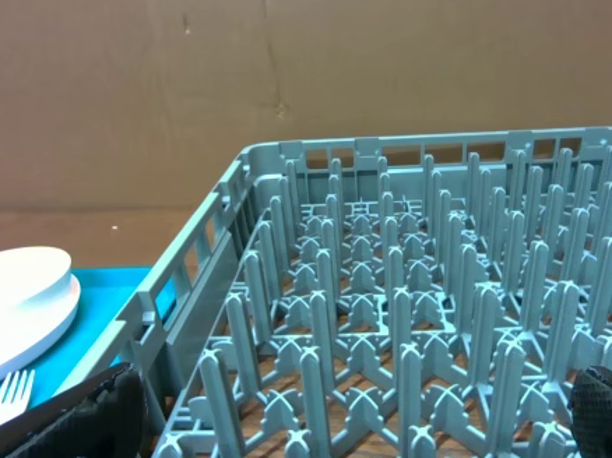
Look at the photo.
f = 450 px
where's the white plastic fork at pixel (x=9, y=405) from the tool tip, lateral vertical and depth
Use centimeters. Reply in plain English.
The arm brings its fingertips to the white plastic fork at pixel (x=9, y=405) by translating the gripper 24.9 cm left, 18.0 cm down and 16.2 cm forward.
